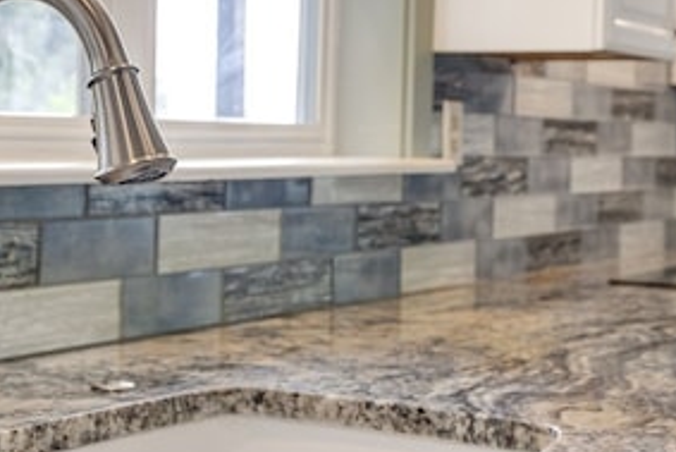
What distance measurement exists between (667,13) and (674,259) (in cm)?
112

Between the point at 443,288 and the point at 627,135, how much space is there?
105 centimetres

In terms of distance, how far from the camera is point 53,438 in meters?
1.34

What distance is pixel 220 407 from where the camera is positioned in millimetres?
1559

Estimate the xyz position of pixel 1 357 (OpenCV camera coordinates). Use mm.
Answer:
(-410, 161, 1642)

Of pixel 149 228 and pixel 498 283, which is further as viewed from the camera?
pixel 498 283

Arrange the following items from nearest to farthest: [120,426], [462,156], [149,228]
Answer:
[120,426], [149,228], [462,156]

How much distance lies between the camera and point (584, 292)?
8.73 feet

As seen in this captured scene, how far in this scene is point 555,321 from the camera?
221 centimetres

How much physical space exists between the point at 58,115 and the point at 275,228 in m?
0.43

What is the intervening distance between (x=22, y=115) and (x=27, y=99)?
0.12ft

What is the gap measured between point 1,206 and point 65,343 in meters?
0.22

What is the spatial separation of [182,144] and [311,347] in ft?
1.44

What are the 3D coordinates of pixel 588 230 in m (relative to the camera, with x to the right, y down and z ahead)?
(0.58, 0.01, 3.24)

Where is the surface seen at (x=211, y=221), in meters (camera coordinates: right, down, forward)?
(-0.19, -0.01, 2.01)

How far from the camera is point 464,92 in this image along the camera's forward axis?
105 inches

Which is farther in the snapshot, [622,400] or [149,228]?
[149,228]

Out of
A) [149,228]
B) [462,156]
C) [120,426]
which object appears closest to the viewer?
[120,426]

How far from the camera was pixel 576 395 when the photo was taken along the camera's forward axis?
157 cm

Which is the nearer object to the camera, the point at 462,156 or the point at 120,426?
the point at 120,426

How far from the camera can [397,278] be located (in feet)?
8.10

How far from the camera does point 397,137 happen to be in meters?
2.45

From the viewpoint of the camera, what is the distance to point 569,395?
5.13 ft
